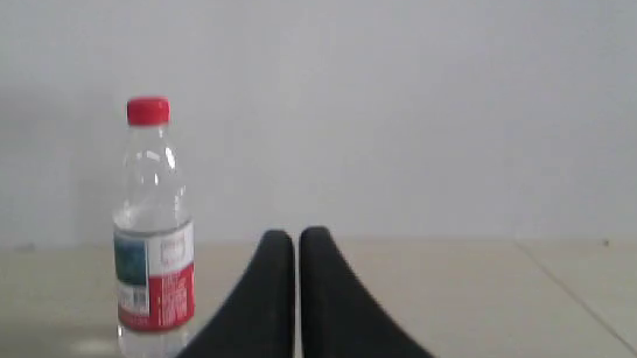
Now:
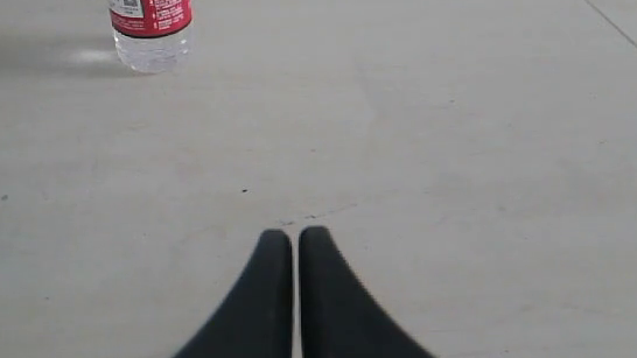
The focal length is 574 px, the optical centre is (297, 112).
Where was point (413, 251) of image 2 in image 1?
out of view
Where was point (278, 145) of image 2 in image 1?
out of view
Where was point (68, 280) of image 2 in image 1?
out of view
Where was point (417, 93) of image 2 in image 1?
out of view
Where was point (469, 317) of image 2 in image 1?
out of view
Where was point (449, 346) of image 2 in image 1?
out of view
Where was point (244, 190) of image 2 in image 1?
out of view
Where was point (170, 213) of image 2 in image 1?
out of view
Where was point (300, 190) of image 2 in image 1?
out of view
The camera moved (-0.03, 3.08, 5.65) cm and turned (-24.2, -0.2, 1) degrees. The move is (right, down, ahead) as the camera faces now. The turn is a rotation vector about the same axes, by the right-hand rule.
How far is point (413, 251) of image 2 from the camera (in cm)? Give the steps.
In image 1: out of view, so can't triangulate
Estimated depth ≈ 33.1 cm
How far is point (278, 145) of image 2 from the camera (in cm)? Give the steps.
In image 1: out of view, so can't triangulate
Estimated depth ≈ 39.8 cm
